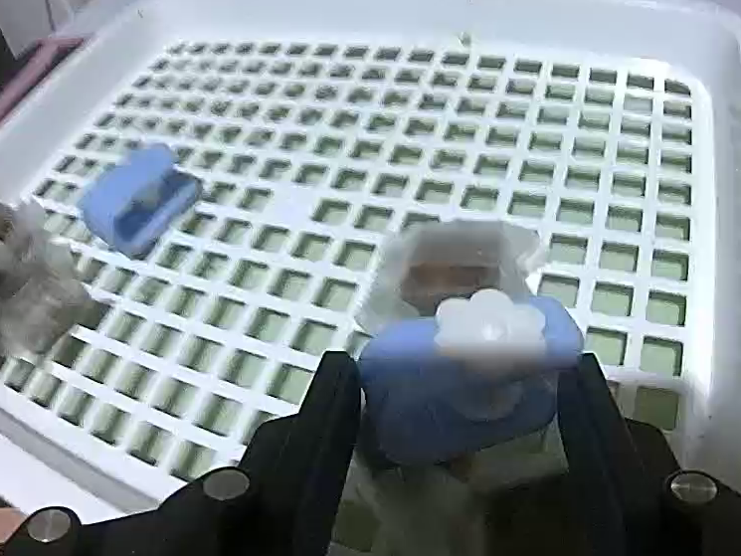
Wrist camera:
Query: is the white flower farther from the camera than the white slotted tray at (336, 107) or closer? one word please
Result: closer
Query: Is the white flower too wide to fit in the gripper, which opens to 8.8 mm?
Result: yes
Query: Relative position in the image: is the white slotted tray at (336, 107) right or left of the white flower?
Result: left
Query: Going by the picture alone, is the white slotted tray at (336, 107) up or down from the white flower? One word.
Result: up
